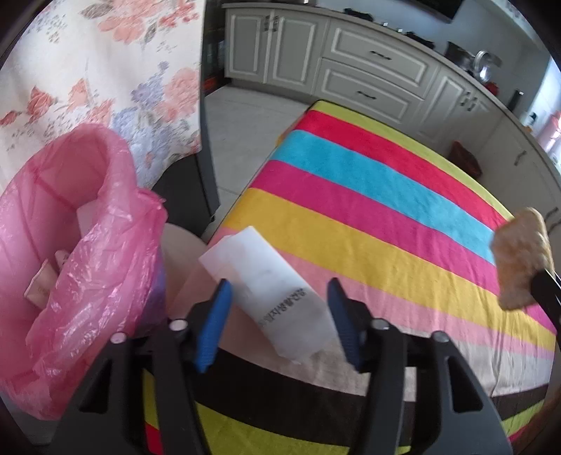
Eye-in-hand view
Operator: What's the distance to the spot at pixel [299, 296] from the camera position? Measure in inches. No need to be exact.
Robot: 5
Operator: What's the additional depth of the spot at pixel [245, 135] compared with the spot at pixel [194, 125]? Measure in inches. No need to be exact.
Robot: 30
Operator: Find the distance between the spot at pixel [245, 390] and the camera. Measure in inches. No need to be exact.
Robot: 4
